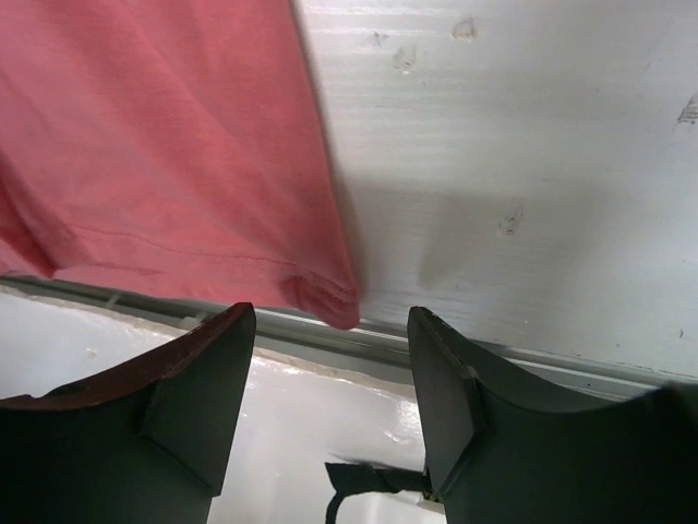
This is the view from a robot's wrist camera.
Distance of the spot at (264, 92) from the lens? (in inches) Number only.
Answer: 4.3
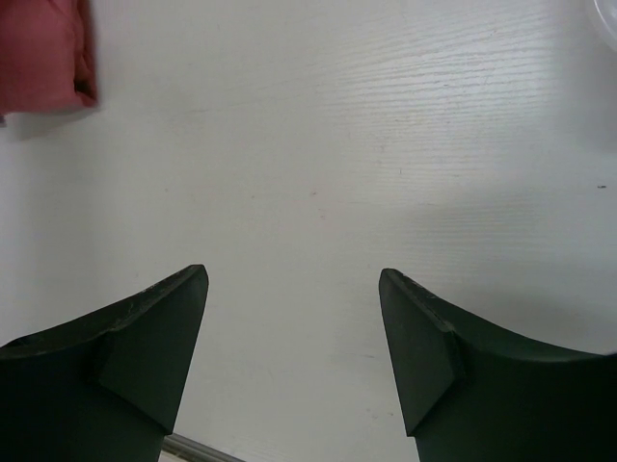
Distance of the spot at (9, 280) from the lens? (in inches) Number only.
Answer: 24.3
